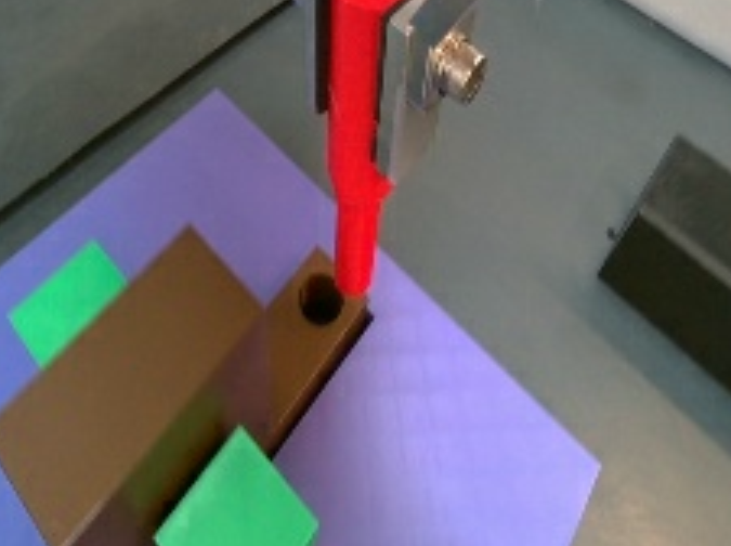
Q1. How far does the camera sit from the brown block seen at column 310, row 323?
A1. Approximately 8.3 in

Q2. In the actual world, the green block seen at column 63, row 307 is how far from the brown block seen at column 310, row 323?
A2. Approximately 3.6 in

